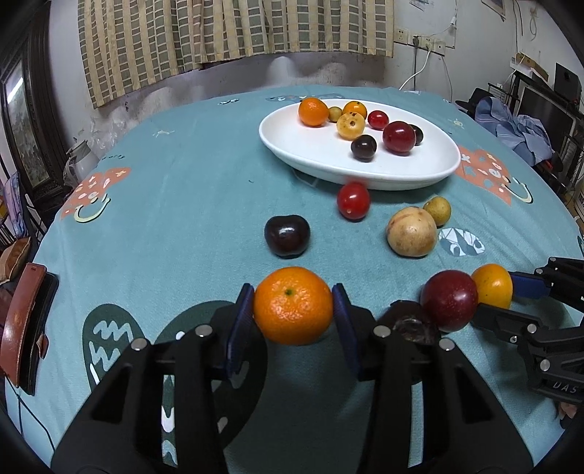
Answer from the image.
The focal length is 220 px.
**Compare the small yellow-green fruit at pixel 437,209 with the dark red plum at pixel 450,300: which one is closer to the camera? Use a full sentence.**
Between the small yellow-green fruit at pixel 437,209 and the dark red plum at pixel 450,300, the lens is nearest to the dark red plum.

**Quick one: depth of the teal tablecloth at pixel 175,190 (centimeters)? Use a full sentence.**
The teal tablecloth at pixel 175,190 appears at a camera distance of 22.4 cm.

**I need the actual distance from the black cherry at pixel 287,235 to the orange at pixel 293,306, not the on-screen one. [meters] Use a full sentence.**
The Euclidean distance from the black cherry at pixel 287,235 to the orange at pixel 293,306 measures 0.058 m.

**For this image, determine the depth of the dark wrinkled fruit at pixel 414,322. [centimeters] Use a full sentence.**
Looking through the camera, the dark wrinkled fruit at pixel 414,322 is about 10.0 cm away.

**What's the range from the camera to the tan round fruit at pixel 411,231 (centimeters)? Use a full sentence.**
The distance from the camera to the tan round fruit at pixel 411,231 is 13.9 cm.

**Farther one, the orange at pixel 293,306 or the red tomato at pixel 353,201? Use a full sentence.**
Between the orange at pixel 293,306 and the red tomato at pixel 353,201, the greater distance from the camera belongs to the red tomato.

